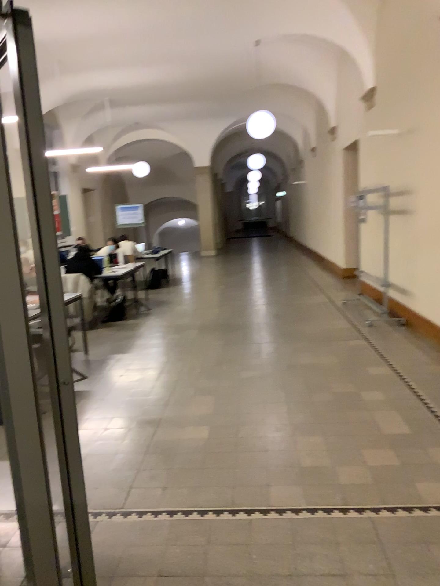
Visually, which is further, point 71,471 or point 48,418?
point 71,471

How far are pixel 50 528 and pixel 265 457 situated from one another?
1.93 metres

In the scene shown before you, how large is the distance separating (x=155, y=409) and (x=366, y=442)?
1646mm

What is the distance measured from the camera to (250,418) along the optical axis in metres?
3.64

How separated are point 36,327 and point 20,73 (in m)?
0.71

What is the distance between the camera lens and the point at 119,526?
8.04 ft

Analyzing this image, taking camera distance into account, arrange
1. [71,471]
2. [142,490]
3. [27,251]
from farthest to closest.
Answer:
[142,490] > [71,471] > [27,251]

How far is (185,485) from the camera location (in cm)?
279

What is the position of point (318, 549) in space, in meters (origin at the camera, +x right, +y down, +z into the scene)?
(0.45, 1.20, 2.21)

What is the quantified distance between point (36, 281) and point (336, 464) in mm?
2307

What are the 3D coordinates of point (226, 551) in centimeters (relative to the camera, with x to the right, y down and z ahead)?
(4, 123, 225)

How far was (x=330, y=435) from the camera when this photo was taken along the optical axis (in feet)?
10.9

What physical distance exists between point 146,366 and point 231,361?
87 cm

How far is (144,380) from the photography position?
462 centimetres

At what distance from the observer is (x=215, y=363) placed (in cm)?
493

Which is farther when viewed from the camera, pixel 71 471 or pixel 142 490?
pixel 142 490

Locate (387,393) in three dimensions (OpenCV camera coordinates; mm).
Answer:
(1375, 877, 3969)

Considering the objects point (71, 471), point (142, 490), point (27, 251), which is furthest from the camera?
point (142, 490)

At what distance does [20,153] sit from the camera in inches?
53.2

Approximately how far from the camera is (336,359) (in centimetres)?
485

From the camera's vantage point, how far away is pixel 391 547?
2.19 m

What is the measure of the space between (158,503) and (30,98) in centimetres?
213
